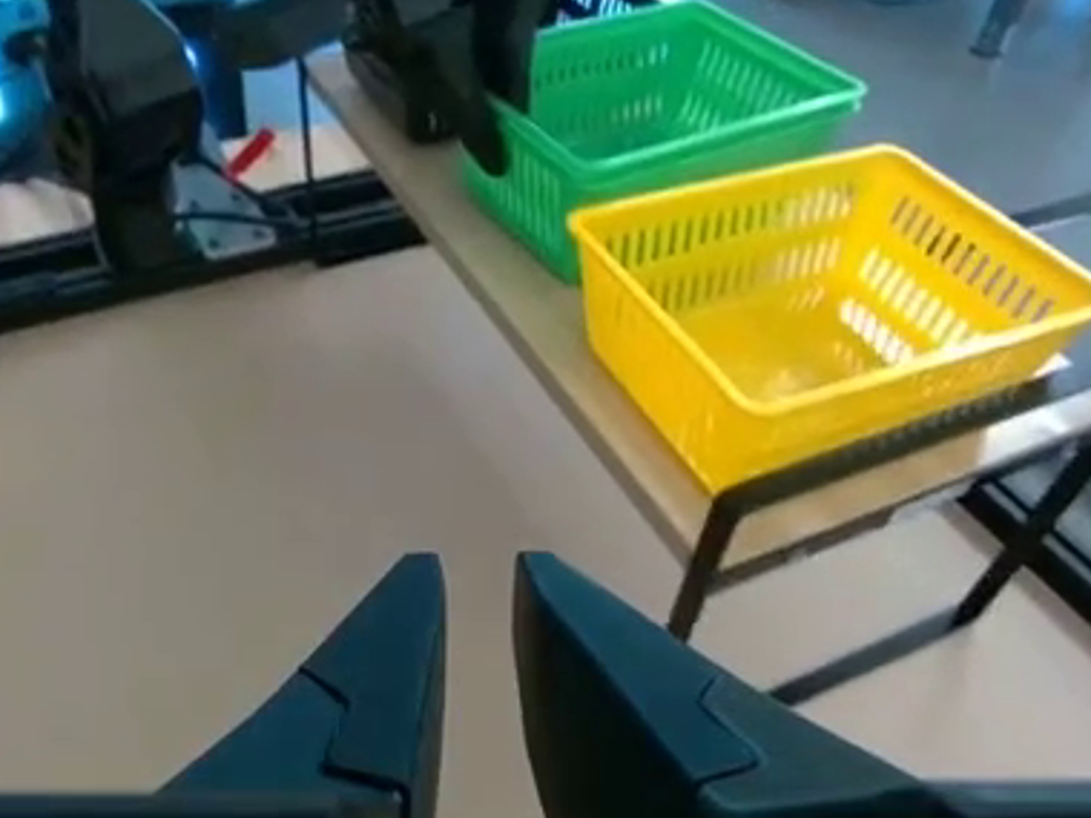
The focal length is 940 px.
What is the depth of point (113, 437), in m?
0.553
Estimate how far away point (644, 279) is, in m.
0.365
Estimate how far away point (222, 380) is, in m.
0.589
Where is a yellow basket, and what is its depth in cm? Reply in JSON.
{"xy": [822, 297], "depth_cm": 40.3}
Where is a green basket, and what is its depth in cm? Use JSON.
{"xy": [681, 101], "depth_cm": 48.6}
